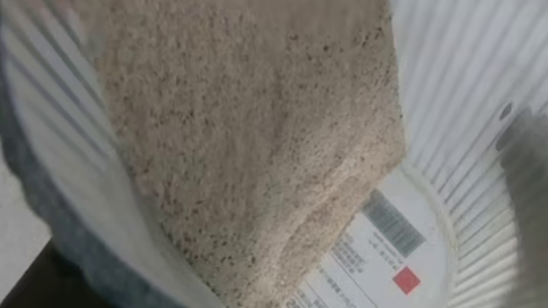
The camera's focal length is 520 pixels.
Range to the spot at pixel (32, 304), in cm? 7.6 cm.
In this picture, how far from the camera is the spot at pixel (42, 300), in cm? 7.6 cm.
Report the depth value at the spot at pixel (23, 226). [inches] 17.4 in.
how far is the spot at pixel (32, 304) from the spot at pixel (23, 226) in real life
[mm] 407 mm.
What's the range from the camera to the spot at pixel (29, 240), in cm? 48.4 cm.
